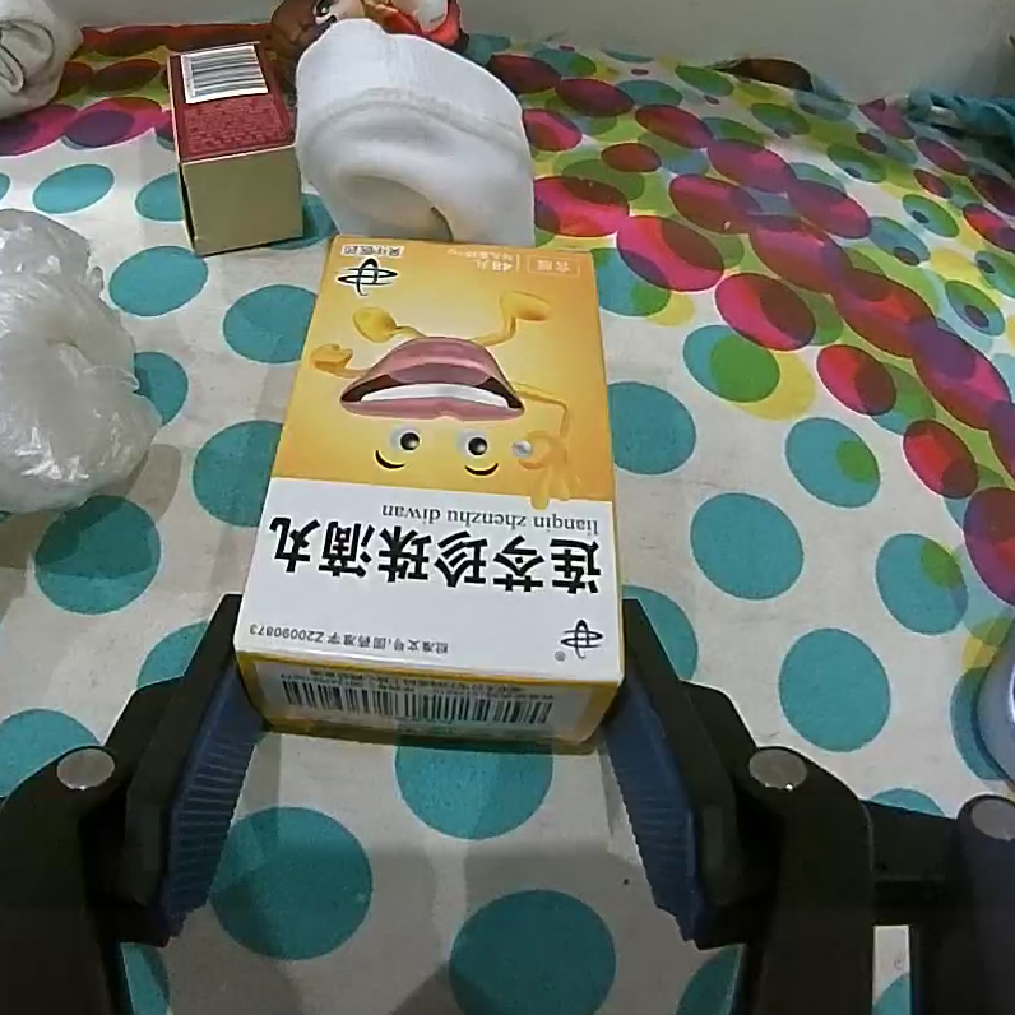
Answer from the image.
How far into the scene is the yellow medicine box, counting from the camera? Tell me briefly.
4.6 inches, roughly.
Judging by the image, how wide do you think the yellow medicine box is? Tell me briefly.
About 1.9 inches.
